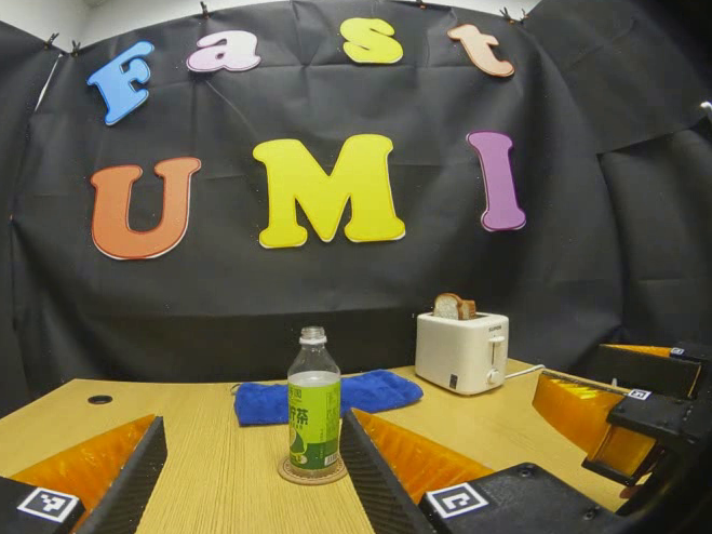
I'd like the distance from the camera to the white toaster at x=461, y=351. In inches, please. It's 22.7 inches away.
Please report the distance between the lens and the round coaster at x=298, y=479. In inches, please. Roughly 12.1 inches from the viewpoint.
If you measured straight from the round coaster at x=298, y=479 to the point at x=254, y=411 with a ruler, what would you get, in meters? ~0.218 meters
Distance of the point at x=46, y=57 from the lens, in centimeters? Estimated at 61.6 centimeters.
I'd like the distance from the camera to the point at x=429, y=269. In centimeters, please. Maybe 79.0 centimeters.
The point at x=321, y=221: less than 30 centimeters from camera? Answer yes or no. No.
